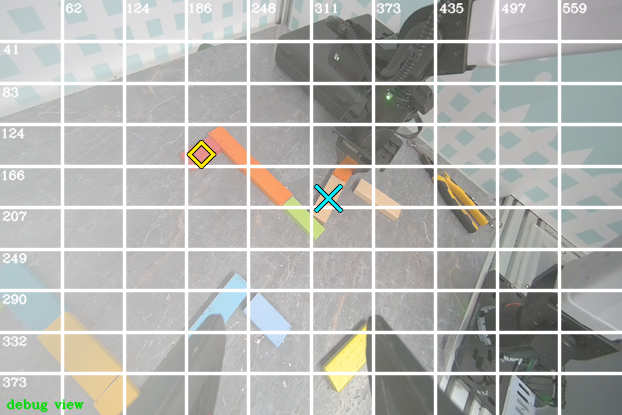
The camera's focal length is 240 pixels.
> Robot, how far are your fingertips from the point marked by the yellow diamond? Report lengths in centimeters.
36 cm.
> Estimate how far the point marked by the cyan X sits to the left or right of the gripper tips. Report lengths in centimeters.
6 cm right.
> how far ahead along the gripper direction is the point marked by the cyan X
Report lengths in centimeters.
It's 30 cm.
